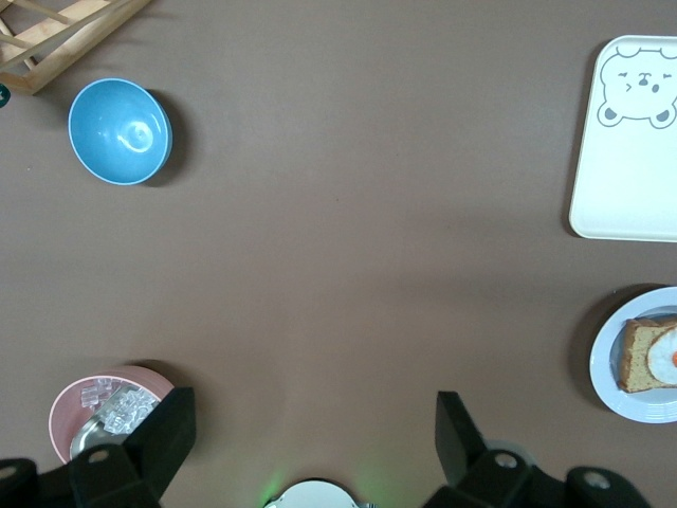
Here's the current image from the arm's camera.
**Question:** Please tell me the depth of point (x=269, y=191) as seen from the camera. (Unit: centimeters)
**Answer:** Around 59.2 cm.

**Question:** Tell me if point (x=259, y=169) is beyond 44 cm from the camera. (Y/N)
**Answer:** Y.

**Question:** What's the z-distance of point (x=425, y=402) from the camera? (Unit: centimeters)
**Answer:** I'd estimate 66.0 cm.

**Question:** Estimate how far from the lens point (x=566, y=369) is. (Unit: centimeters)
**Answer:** The depth is 63.8 cm.

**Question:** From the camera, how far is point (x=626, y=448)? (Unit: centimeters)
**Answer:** About 66.6 cm.

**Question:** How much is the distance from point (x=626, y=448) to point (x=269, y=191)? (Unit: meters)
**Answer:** roughly 0.706 m

